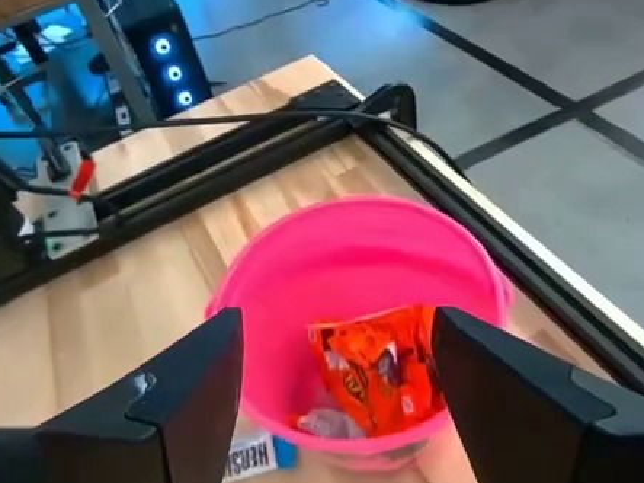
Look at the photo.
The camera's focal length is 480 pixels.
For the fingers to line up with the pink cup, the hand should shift 2.3 cm to the right.
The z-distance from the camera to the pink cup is 31.3 cm.
